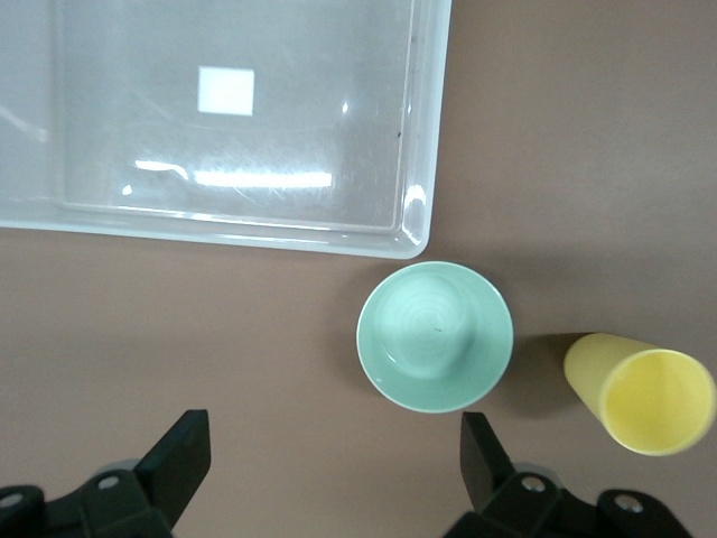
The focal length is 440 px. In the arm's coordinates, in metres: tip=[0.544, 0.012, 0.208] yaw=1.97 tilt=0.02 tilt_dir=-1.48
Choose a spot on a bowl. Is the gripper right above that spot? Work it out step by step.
Bowl: pixel (435, 339)
Where the gripper would land: (354, 334)
Offset right in the image: about 0.068 m
Offset up in the image: about -0.013 m
Image right, in the arm's axes = (cos(yaw), sin(yaw)) = (cos(1.97), sin(1.97)) = (-0.389, 0.921)
Image up, in the arm's axes = (-sin(yaw), cos(yaw)) = (-0.921, -0.389)
Move = offset right * image right + offset up * image up = 0.068 * (-0.389, 0.921) + (-0.013) * (-0.921, -0.389) = (-0.014, 0.068) m
Goal = tip + move = (0.544, 0.012) + (-0.014, 0.068) = (0.530, 0.080) m
Length of the move = sqrt((-0.014)^2 + 0.068^2) = 0.069 m
Lined up (within 0.02 m)? 0.069 >= 0.02, so no
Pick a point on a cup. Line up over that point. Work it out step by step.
Cup: pixel (644, 396)
Where the gripper would land: (354, 334)
Offset right in the image: about 0.224 m
Offset up in the image: about -0.050 m
Image right, in the arm's axes = (cos(yaw), sin(yaw)) = (cos(1.97), sin(1.97)) = (-0.389, 0.921)
Image up, in the arm's axes = (-sin(yaw), cos(yaw)) = (-0.921, -0.389)
Move = offset right * image right + offset up * image up = 0.224 * (-0.389, 0.921) + (-0.050) * (-0.921, -0.389) = (-0.041, 0.226) m
Goal = tip + move = (0.544, 0.012) + (-0.041, 0.226) = (0.503, 0.238) m
Length of the move = sqrt((-0.041)^2 + 0.226^2) = 0.230 m
Lined up to begin with (within 0.02 m)? 0.230 >= 0.02, so no
